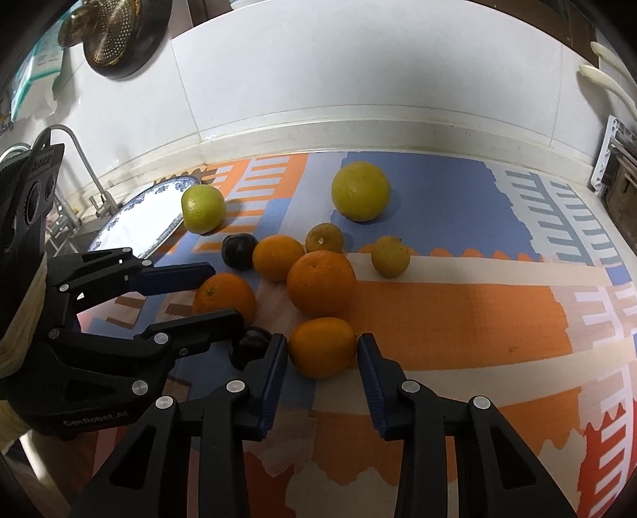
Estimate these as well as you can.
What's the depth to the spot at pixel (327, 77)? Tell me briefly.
The depth is 9.7 inches.

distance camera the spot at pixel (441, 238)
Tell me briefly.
I'd estimate 7.2 inches.

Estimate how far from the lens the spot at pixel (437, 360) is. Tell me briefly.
About 4.8 inches.

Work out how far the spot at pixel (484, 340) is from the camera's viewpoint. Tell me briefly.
I'd say 4.8 inches.

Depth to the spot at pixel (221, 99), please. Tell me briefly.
About 10.9 inches.

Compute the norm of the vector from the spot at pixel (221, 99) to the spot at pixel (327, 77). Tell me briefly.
6.3 inches

